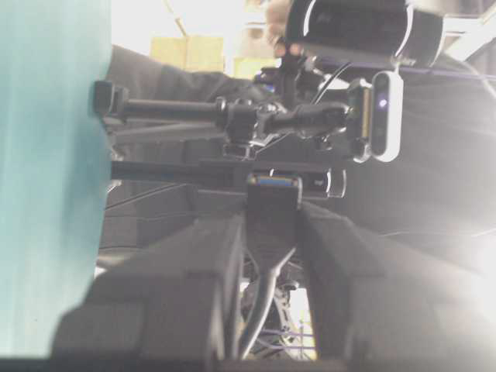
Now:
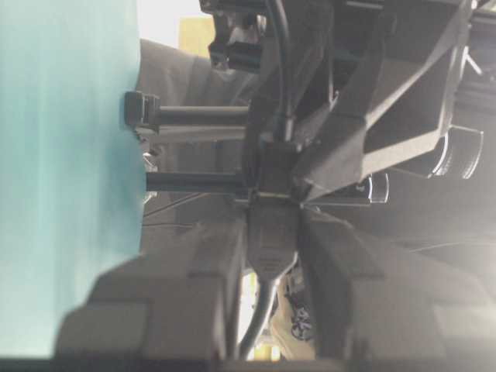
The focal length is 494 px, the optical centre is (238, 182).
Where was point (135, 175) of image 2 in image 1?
[100, 163]
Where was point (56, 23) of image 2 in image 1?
[31, 7]
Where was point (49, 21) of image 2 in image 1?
[24, 3]
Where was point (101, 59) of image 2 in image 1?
[72, 47]
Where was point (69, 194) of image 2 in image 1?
[35, 175]
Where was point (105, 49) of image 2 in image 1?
[77, 38]
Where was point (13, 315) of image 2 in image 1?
out of view
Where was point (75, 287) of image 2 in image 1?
[37, 267]
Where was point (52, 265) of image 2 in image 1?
[16, 242]
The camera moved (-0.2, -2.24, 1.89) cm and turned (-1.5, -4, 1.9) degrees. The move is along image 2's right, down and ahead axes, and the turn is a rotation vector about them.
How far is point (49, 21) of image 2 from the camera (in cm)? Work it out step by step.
Same point in image 1: (24, 3)
Lens distortion: small
With the camera's turn undone = (24, 3) rotated by (1.5, 4, -1.9) degrees = (56, 0)
Parallax in y = 0 − 21 = -21 px
Pixels from centre = 0 − 182 = -182 px
Depth = (focal length × move down − pixels from centre × move ahead) / parallax = (494 × (-2.24) − (-182) × 1.89) / (-21) = (-1106.56 − (-343.98)) / (-21) = -762.58 / (-21) = 36.3 cm
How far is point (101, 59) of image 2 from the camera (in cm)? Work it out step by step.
Same point in image 1: (72, 47)
Lens distortion: small
With the camera's turn undone = (72, 47) rotated by (1.5, 4, -1.9) degrees = (104, 41)
Parallax in y = 41 − 59 = -18 px
Pixels from centre = 41 − 182 = -141 px
Depth = (focal length × move down − pixels from centre × move ahead) / parallax = (494 × (-2.24) − (-141) × 1.89) / (-18) = (-1106.56 − (-266.49)) / (-18) = -840.07 / (-18) = 46.7 cm
